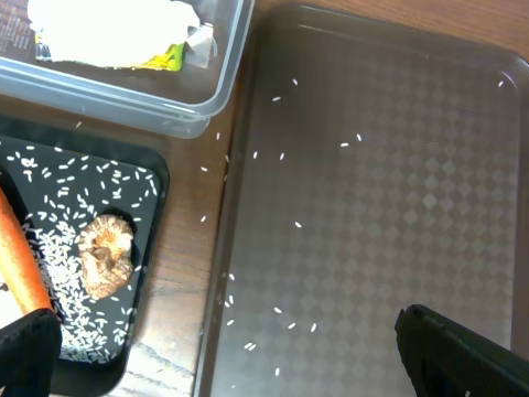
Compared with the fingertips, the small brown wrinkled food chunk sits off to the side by 97 mm left.
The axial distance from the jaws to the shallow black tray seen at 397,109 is 274 mm.
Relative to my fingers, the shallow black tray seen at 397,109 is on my right.
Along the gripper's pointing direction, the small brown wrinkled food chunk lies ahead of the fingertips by 170 mm.
